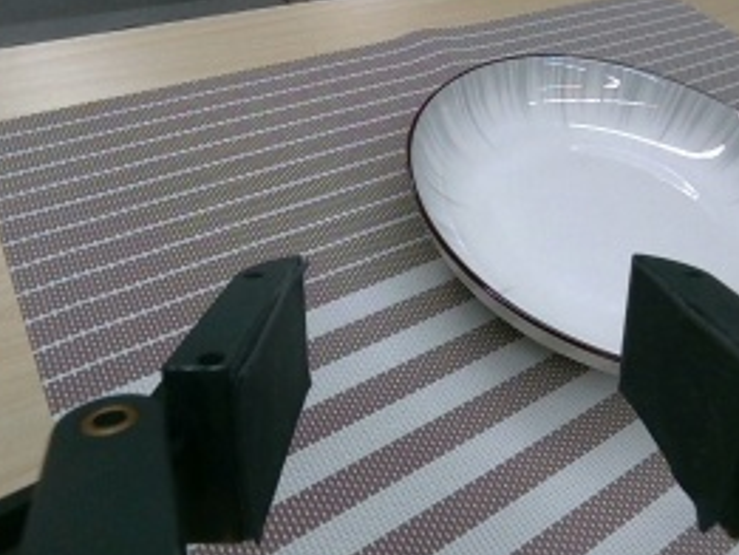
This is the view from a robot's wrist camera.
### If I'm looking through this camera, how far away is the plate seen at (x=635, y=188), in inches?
11.1

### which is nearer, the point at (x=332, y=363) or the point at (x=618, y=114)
point at (x=332, y=363)

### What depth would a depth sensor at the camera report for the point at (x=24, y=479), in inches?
7.1

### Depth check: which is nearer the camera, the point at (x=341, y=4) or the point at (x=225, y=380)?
point at (x=225, y=380)

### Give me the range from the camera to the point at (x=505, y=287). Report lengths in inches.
9.3

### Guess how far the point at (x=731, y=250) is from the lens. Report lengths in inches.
10.1

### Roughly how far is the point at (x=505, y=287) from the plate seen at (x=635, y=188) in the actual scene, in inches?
3.8

